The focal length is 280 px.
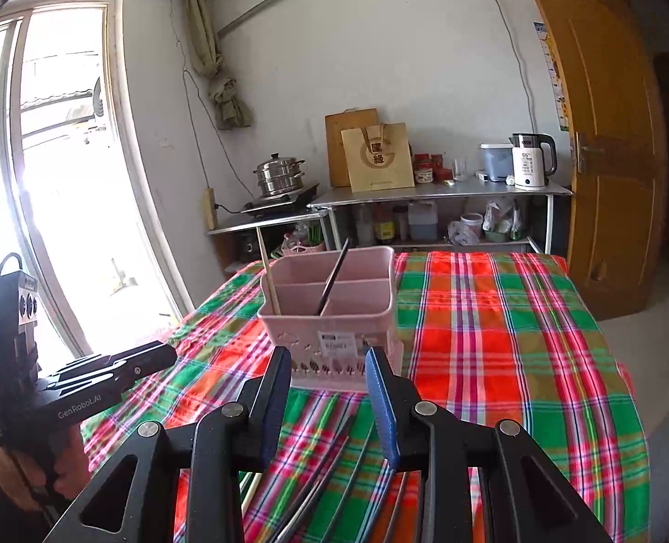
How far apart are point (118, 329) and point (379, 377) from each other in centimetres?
291.0

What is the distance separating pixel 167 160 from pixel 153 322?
1.451 m

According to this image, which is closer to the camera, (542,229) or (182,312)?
(542,229)

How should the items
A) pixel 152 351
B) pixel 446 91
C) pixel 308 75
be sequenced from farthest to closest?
pixel 308 75, pixel 446 91, pixel 152 351

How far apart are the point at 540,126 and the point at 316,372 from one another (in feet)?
5.480

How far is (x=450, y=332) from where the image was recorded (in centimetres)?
36.4

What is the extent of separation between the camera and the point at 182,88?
1.196 metres

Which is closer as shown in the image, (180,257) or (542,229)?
(542,229)

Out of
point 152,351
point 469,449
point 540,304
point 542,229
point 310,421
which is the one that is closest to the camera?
point 469,449

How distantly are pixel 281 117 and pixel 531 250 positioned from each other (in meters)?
1.629

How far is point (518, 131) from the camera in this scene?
116.2cm

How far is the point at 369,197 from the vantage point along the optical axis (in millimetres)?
1213

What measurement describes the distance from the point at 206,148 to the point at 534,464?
1.777 metres

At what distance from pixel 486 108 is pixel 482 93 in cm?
8.4

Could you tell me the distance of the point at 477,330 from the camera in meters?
0.354

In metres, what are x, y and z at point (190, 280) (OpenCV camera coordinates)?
(-0.783, 0.043, 1.407)

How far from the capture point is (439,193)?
1.073 meters

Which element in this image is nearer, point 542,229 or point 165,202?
point 542,229

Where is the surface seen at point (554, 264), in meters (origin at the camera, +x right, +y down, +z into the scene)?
(0.452, -0.020, 0.454)

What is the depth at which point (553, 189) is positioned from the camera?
35.03 inches

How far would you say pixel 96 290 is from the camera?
2775 millimetres

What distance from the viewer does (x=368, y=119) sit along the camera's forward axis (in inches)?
54.68

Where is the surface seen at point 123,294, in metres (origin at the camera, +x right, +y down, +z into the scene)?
(-2.692, 0.261, 2.902)
